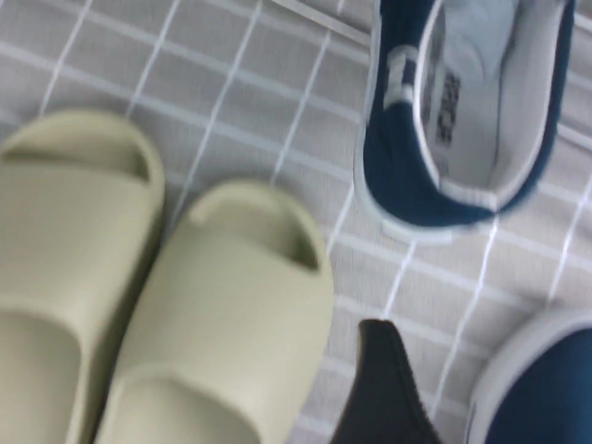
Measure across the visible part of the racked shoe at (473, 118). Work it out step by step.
Real span ≈ 7.5 cm
Endpoints: (366, 105), (556, 128)
Span in pixels = √((556 − 366)² + (128 − 105)²) = 191 px
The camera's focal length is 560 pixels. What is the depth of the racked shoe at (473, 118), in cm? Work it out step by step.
Depth = focal length × real span / span in pixels = 560 × 7.5 / 191 = 22.0 cm
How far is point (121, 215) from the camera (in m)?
0.285
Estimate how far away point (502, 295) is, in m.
0.350
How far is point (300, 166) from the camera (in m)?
0.350
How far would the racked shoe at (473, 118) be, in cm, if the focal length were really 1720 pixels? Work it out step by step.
Depth = focal length × real span / span in pixels = 1720 × 7.5 / 191 = 67.5 cm
